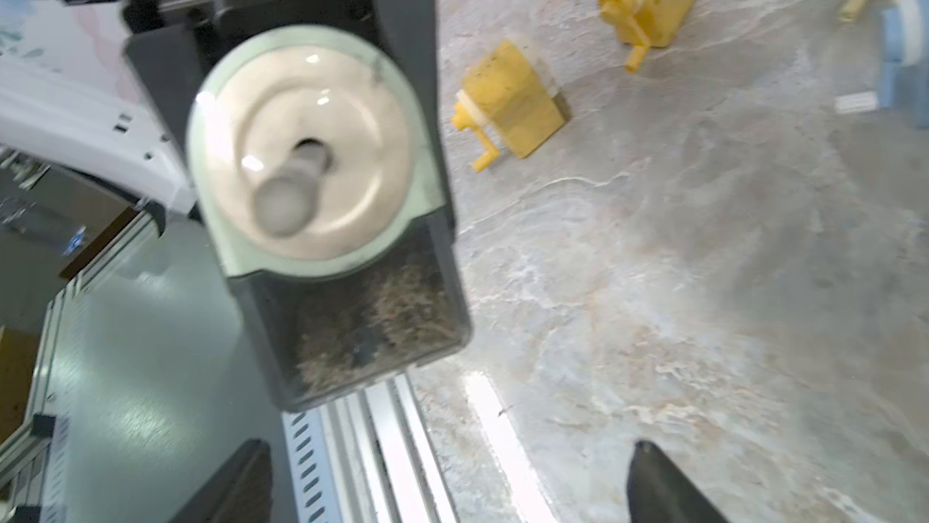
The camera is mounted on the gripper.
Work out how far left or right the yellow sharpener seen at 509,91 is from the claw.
37 mm right, approximately.
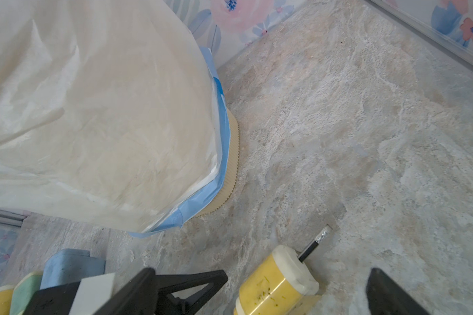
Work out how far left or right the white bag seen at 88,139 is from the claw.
151 mm left, approximately.
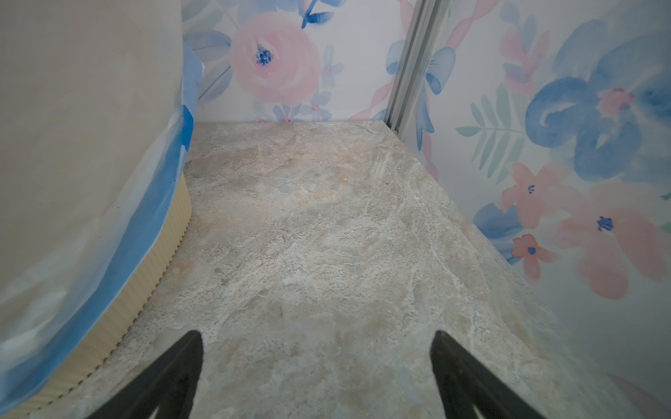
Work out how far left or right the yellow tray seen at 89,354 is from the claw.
139 mm left, approximately.
